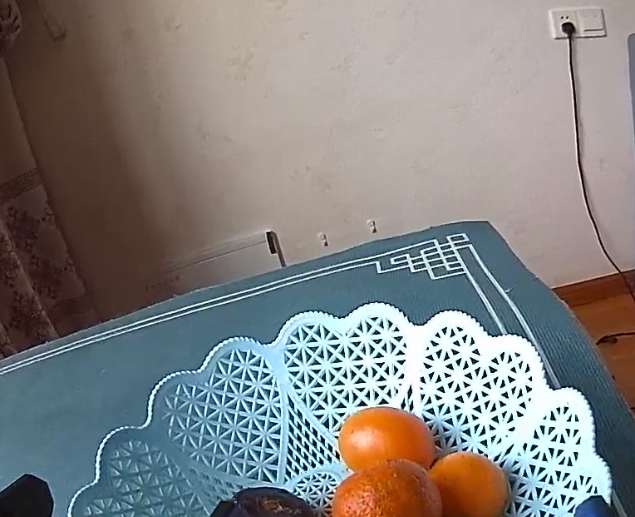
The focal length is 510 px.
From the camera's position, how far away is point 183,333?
444mm

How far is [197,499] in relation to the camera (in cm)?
22.7

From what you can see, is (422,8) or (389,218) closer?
(422,8)

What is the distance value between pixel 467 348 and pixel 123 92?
4.353 ft

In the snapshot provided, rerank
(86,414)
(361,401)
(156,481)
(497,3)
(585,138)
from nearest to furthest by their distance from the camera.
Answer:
1. (156,481)
2. (361,401)
3. (86,414)
4. (497,3)
5. (585,138)

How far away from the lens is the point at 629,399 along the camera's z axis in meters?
1.106

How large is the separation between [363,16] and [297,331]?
3.931 ft

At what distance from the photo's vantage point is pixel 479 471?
17.3cm

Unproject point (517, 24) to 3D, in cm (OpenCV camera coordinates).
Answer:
(51.0, -67.9, 124.9)

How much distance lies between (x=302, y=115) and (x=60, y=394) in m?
1.065

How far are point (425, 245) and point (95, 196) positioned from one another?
1202mm

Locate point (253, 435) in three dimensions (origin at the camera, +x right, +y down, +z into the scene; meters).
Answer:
(-0.035, 0.091, 0.257)

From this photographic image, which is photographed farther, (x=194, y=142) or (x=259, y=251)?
(x=259, y=251)

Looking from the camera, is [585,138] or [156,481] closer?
[156,481]

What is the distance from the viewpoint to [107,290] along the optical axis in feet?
4.914

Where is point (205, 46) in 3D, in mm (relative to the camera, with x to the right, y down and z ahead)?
(-310, -570, 1265)

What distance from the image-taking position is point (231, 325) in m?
0.429

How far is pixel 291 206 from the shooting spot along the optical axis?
1.431 m

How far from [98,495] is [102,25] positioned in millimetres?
1363

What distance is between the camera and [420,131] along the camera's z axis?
53.56 inches

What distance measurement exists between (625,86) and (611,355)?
834 mm

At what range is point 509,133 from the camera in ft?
4.461

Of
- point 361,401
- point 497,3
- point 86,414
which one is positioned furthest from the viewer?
point 497,3
